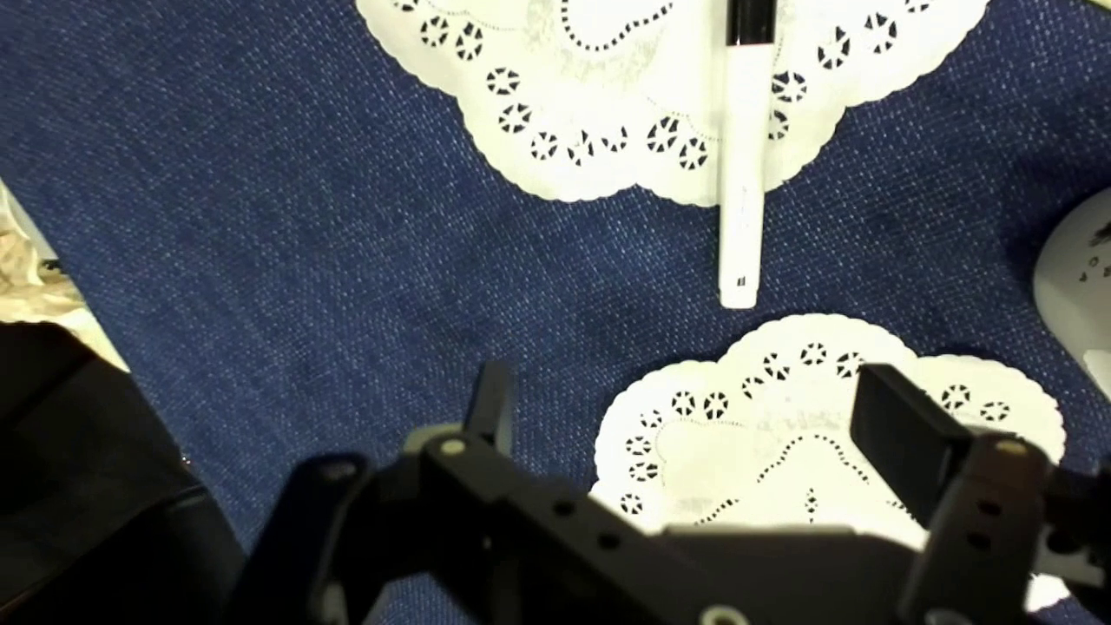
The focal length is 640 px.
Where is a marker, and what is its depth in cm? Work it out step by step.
Location: (734, 218)
Edge pixels: (719, 152), (763, 154)
Size in the image = sqrt((763 - 719)^2 + (154 - 152)^2) = 44 px
Actual size: about 1.7 cm
Depth = focal length * actual size / size in the image = 640 * 1.7 / 44 = 24.7 cm
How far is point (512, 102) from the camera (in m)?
0.26
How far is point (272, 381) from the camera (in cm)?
34.0
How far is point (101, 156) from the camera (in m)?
0.31
